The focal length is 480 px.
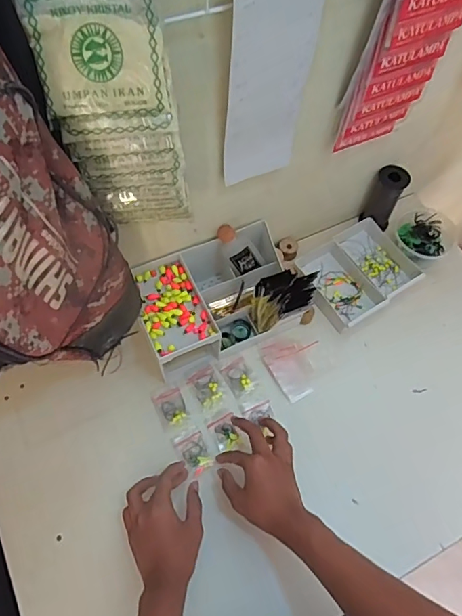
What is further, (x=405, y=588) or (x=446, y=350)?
(x=446, y=350)

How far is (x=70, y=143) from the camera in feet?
1.320

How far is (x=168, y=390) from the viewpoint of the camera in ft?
2.237

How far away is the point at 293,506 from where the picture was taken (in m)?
0.535

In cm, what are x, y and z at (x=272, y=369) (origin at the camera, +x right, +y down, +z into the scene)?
(6.1, 9.1, 69.6)

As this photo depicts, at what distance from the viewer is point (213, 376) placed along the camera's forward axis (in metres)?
0.695

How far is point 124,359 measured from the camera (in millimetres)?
705

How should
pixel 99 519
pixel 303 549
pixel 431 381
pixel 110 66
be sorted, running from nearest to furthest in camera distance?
pixel 110 66 → pixel 303 549 → pixel 99 519 → pixel 431 381

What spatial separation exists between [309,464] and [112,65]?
1.777 feet

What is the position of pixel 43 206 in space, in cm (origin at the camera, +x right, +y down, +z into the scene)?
(-13.6, -7.4, 34.3)

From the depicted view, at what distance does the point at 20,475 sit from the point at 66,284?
0.351 metres

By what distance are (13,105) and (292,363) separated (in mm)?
511

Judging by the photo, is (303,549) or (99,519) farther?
(99,519)

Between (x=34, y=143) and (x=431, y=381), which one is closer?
(x=34, y=143)

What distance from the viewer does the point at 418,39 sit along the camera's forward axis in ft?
1.642

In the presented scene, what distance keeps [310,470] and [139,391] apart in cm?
26.6

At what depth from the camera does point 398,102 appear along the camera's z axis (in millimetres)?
599

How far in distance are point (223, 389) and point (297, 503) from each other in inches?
7.77

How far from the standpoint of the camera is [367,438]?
26.99 inches

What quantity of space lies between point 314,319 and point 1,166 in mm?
534

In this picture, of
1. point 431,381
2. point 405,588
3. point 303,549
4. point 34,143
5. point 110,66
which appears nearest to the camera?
point 34,143

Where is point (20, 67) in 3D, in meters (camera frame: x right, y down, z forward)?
(-0.153, -0.175, 0.346)

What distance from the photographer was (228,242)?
682 mm
